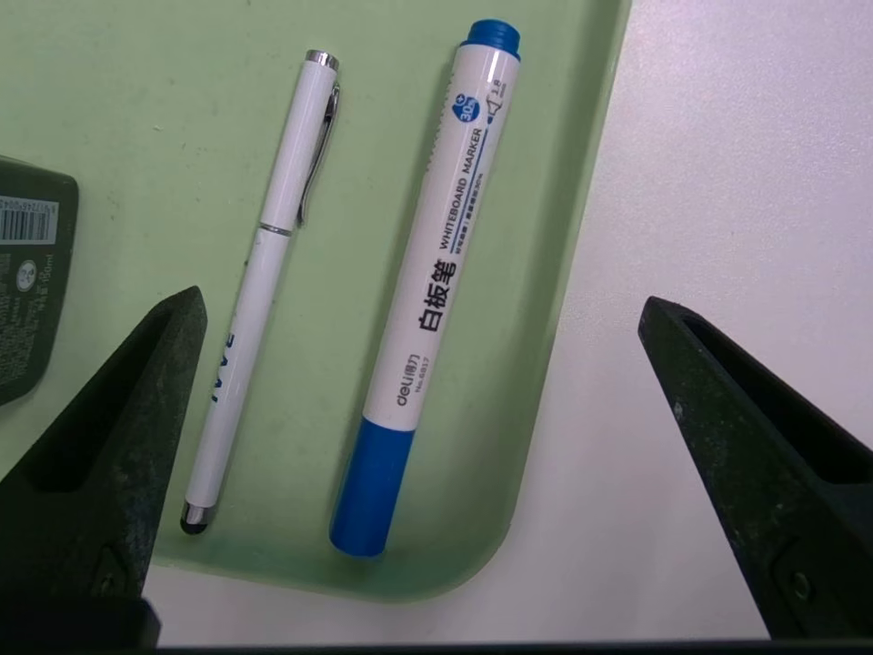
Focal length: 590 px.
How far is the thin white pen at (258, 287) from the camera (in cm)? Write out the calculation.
True size ≈ 13.7 cm
Edges: (185, 531), (329, 54)
Size in the image = √((329 − 185)² + (531 − 54)²) = 498 px
Depth = focal length × true size ÷ size in the image = 590 × 13.7 ÷ 498 = 16.2 cm
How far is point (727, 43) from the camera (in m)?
0.16
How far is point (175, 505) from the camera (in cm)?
17.3
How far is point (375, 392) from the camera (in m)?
0.16
